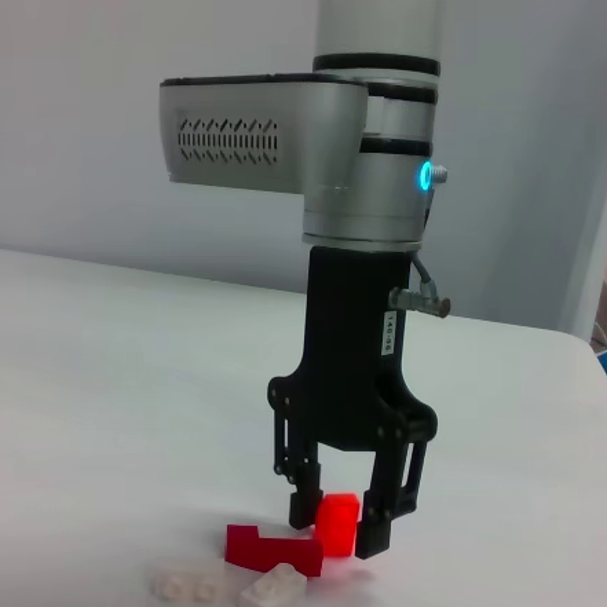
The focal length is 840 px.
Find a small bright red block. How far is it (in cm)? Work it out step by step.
Position in the image: (337, 523)
Endpoints: (337, 493), (337, 558)
Span in the image = 558 - 493 = 65 px
Real span: about 3.4 cm
Distance = focal length * real span / span in the image = 840 * 3.4 / 65 = 43.9 cm
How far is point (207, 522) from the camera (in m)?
0.44
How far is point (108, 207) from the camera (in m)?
0.81
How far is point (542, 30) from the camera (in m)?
0.75
